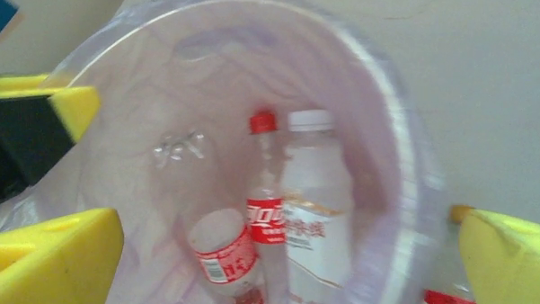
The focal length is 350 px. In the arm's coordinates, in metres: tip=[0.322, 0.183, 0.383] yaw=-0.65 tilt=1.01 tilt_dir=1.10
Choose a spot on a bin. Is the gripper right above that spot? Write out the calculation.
Bin: at (400, 119)
Going straight down, the gripper lands at: (375, 283)
Error right in the image ≈ 0.037 m
Error up in the image ≈ 0.062 m
Image right, in the arm's axes = (cos(yaw), sin(yaw)) = (cos(-0.65), sin(-0.65)) = (0.796, -0.605)
Image up, in the arm's axes = (-sin(yaw), cos(yaw)) = (0.605, 0.796)
Move = error right × image right + error up × image up = 0.037 × (0.796, -0.605) + 0.062 × (0.605, 0.796) = (0.067, 0.027) m
New position = tip + move = (0.322, 0.183) + (0.067, 0.027) = (0.389, 0.210) m
Length of the move = √(0.067² + 0.027²) = 0.072 m
Lined up (within 0.02 m)? 0.072 ≥ 0.02, so no
